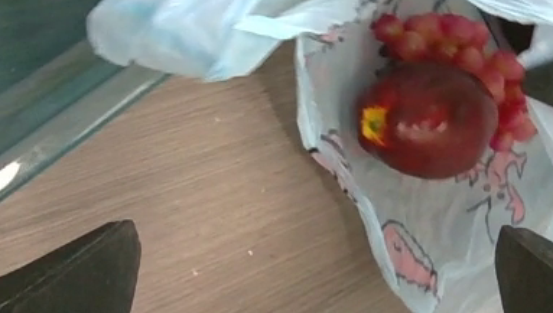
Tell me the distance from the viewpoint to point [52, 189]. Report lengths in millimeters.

317 mm.

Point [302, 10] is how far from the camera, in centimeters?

26.2 cm.

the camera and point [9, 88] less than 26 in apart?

Yes.

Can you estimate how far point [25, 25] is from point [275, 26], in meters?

0.140 m.

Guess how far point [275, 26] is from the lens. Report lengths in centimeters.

24.7 cm.

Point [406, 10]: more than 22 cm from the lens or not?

Yes.

